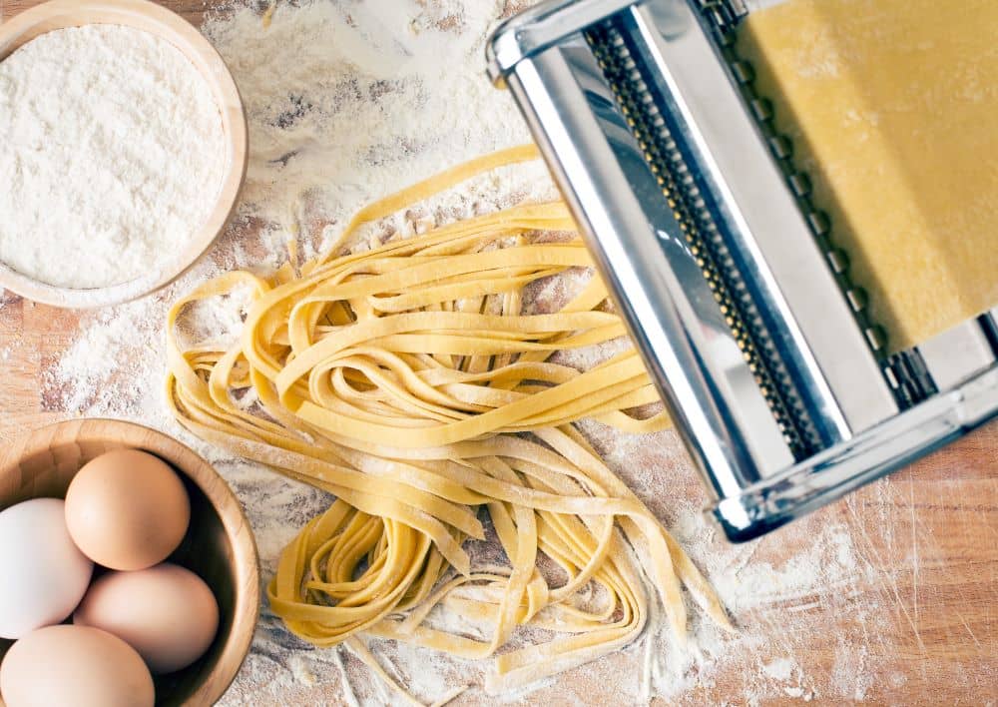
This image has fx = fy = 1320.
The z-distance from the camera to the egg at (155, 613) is 477 millimetres.
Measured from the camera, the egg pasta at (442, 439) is 534 millimetres away.
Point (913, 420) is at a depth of 411 millimetres.
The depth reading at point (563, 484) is 552 millimetres.
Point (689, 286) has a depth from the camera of 417 millimetres.
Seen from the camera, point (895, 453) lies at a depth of 413 millimetres.
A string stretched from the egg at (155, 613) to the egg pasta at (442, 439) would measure 131 millimetres.
